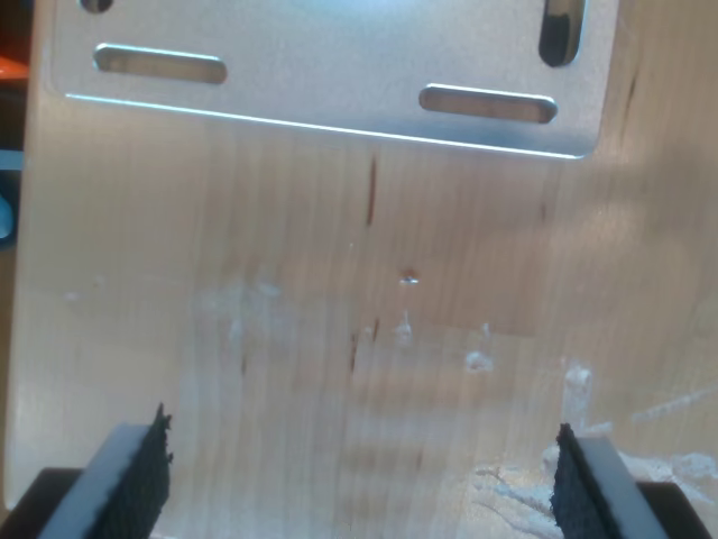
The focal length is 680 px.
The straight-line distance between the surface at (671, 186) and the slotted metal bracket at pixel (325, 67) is 0.086 m.
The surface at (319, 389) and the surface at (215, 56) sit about 0.084 m from each other.
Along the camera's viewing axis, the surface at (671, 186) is 0.164 m out.
